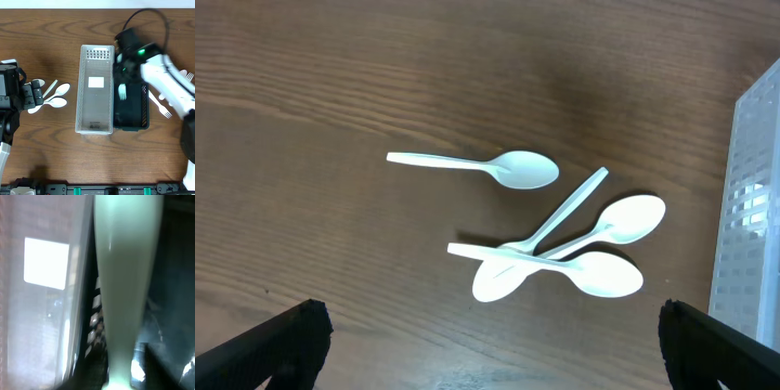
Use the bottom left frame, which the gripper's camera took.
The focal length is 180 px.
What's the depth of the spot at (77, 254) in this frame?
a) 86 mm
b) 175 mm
b)
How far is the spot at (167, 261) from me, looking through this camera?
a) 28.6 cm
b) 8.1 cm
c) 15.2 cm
c)
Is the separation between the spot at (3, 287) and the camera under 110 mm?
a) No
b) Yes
a)
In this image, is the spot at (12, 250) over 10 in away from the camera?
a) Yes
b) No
b)
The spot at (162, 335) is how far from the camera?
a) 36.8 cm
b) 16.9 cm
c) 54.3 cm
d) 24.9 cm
b)
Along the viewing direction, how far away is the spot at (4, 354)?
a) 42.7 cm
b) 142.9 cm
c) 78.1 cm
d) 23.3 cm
d)
